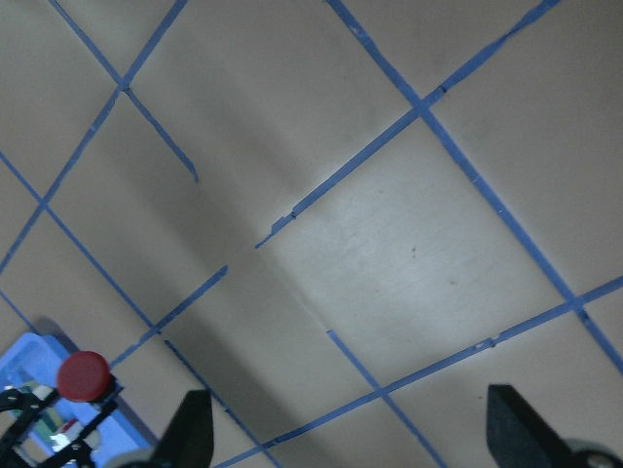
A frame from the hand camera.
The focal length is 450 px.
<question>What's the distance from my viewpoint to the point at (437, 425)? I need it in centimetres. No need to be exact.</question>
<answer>55 centimetres</answer>
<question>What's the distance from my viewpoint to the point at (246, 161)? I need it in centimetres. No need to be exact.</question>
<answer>50 centimetres</answer>
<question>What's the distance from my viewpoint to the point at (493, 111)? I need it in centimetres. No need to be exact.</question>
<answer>40 centimetres</answer>
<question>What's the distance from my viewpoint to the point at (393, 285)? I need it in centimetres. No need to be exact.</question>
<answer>50 centimetres</answer>
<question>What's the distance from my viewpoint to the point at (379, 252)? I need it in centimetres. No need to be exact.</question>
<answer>49 centimetres</answer>
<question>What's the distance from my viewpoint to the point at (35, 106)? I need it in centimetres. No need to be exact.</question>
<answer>58 centimetres</answer>
